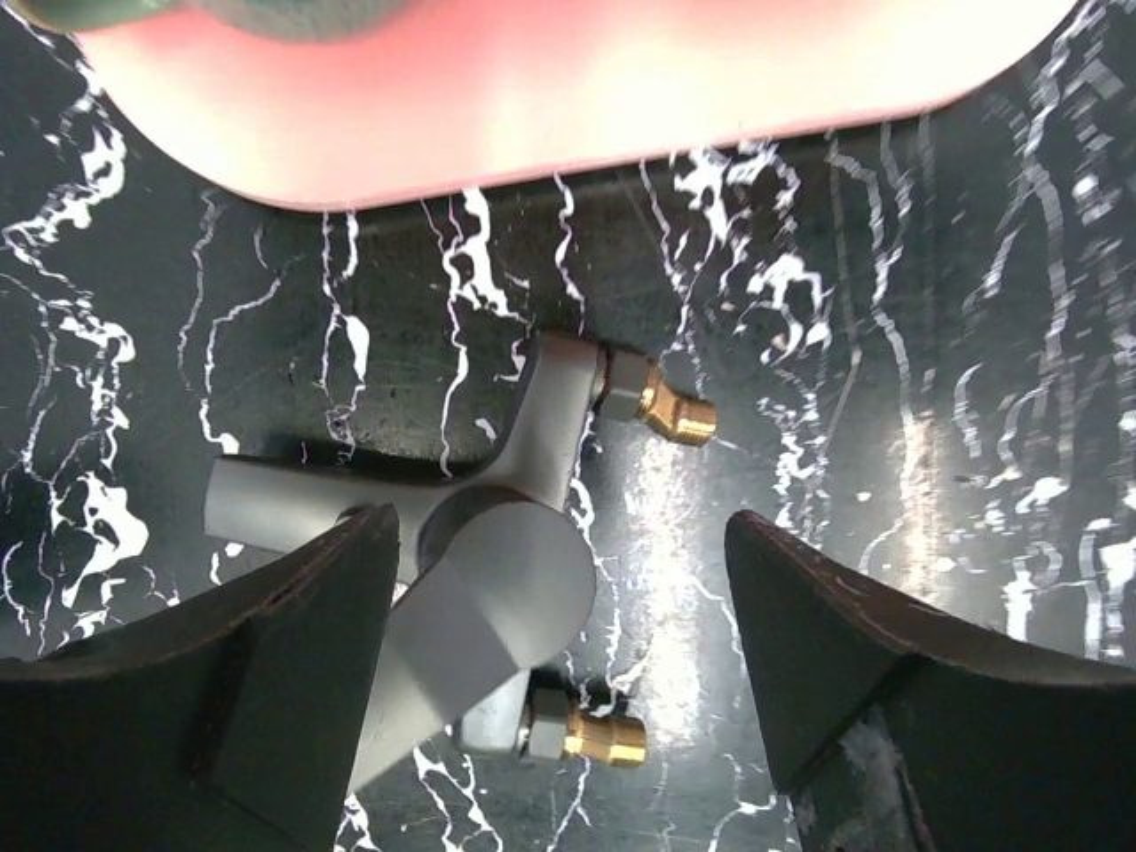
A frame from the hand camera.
A grasp on the brass connector located at (613, 741) requires a jaw opening of about 18 mm.
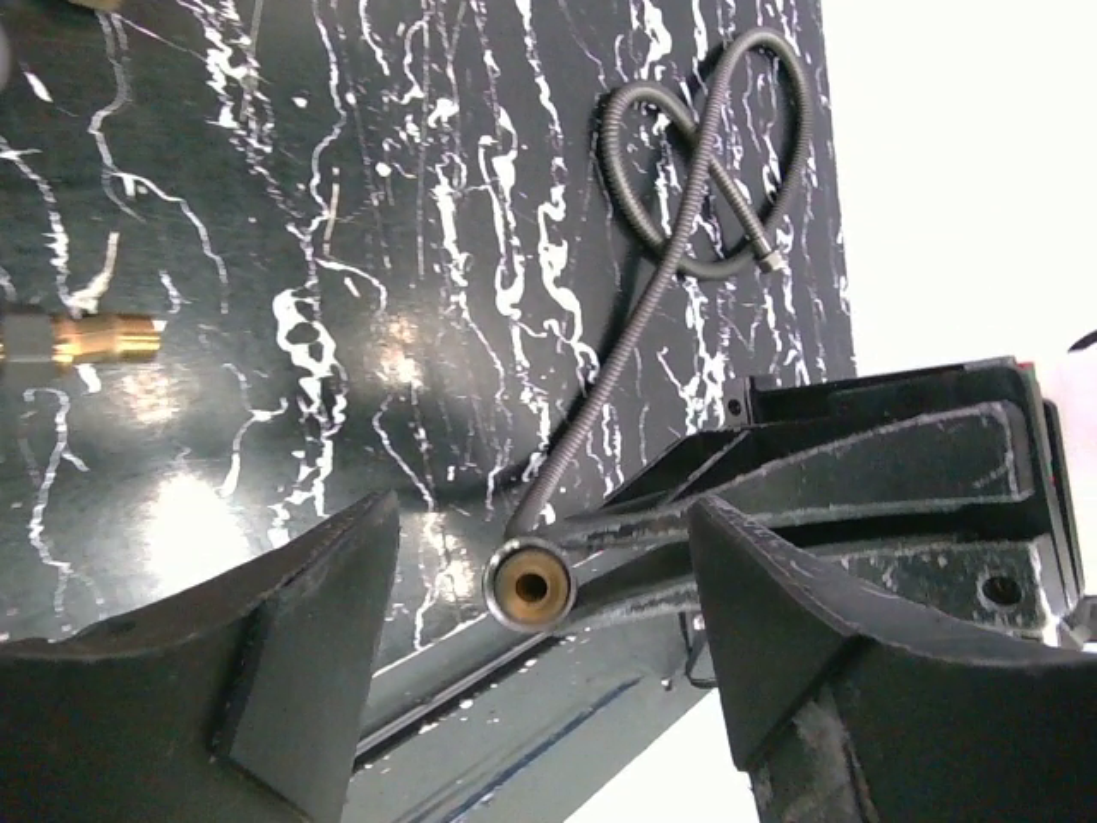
A grasp on the nozzle located at (532, 587) requires a jaw opening of about 23 mm.
